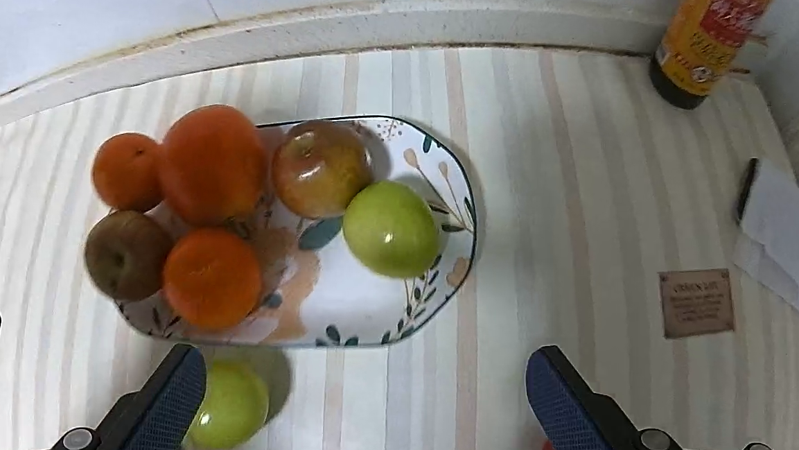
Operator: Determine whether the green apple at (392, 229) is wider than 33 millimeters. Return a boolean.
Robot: True
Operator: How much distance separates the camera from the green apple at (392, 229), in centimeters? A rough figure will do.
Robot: 24 centimeters
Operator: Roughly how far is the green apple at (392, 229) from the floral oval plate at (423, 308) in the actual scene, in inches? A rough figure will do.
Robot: 2 inches
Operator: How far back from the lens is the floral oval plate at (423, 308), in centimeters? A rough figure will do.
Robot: 25 centimeters
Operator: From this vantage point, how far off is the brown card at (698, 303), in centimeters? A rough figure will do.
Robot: 24 centimeters
